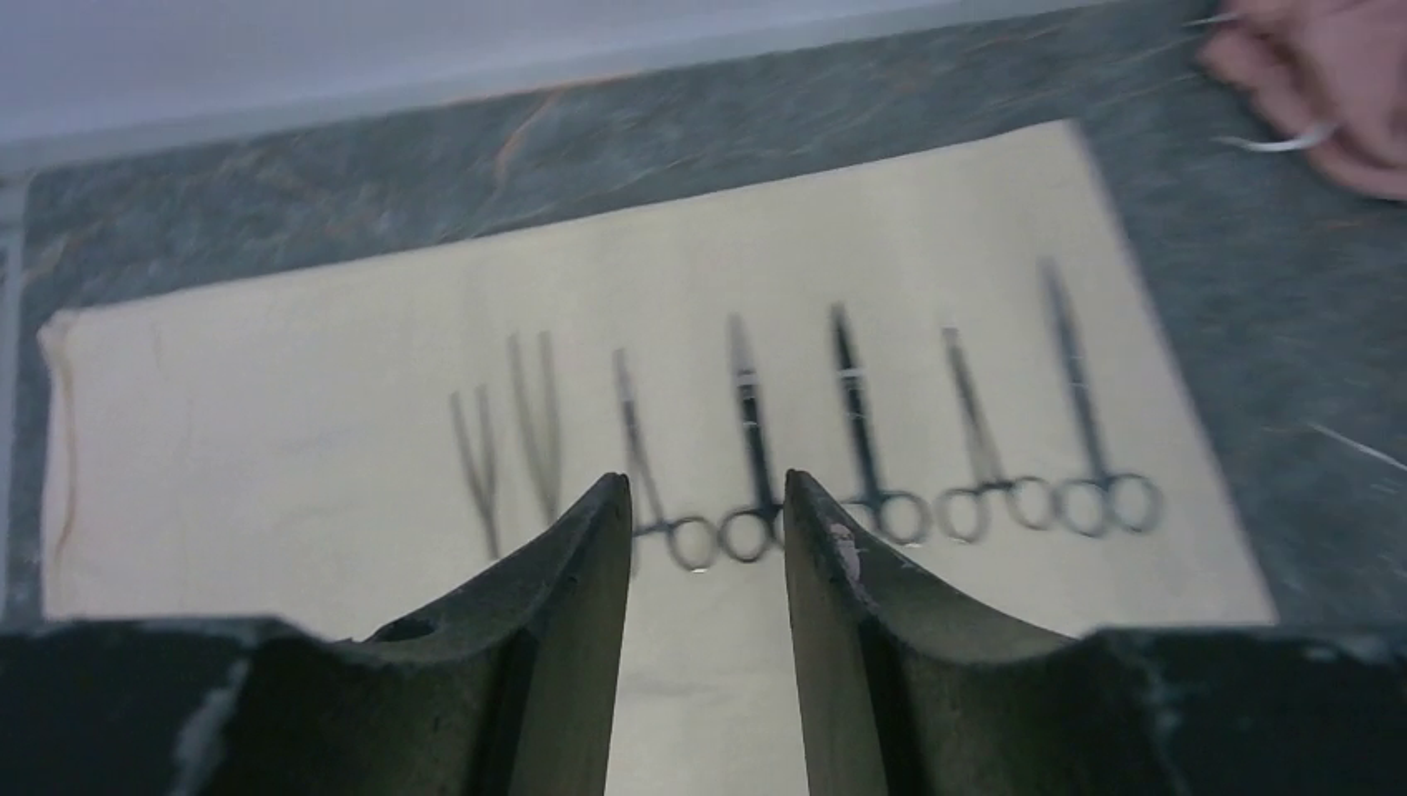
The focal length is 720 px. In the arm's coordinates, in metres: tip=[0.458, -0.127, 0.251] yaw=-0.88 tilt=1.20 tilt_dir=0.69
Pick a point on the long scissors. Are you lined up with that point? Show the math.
Long scissors: at (1022, 490)
Going straight down, the gripper lands at: (710, 574)
Gap right in the picture ~ 0.166 m
Gap up in the picture ~ 0.043 m
Picture right, in the arm's axes = (cos(yaw), sin(yaw)) = (cos(-0.88), sin(-0.88)) = (0.637, -0.771)
Picture up, in the arm's axes = (-sin(yaw), cos(yaw)) = (0.771, 0.637)
Move = gap right * picture right + gap up * picture up = 0.166 * (0.637, -0.771) + 0.043 * (0.771, 0.637) = (0.139, -0.101) m
Target = tip + move = (0.458, -0.127) + (0.139, -0.101) = (0.597, -0.228) m
Distance to move = sqrt(0.139**2 + (-0.101)**2) = 0.172 m
Lined up (within 0.02 m)? 0.172 >= 0.02, so no
